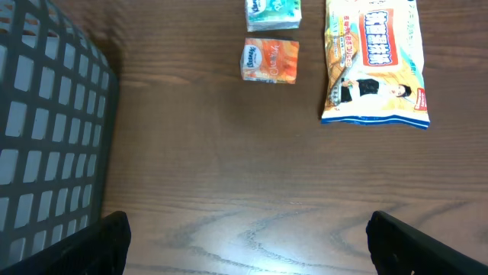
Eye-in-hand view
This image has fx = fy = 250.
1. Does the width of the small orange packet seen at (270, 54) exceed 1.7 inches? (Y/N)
Y
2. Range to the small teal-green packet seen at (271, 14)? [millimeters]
about 333 millimeters
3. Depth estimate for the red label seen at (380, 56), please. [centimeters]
about 31.0 centimeters
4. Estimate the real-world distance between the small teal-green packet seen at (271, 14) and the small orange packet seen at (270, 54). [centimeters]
about 5.6 centimeters
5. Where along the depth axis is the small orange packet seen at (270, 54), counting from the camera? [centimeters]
about 32.8 centimeters
